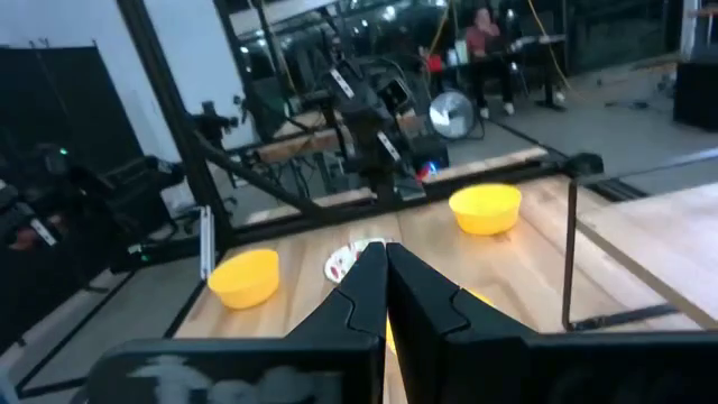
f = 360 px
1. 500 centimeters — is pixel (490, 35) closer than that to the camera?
Yes.
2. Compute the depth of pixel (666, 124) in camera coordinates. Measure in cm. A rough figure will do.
301 centimeters.
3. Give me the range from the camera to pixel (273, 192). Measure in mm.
764 millimeters.
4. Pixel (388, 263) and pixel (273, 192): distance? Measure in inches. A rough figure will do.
27 inches.
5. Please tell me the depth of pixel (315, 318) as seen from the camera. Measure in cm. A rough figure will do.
6 centimeters.
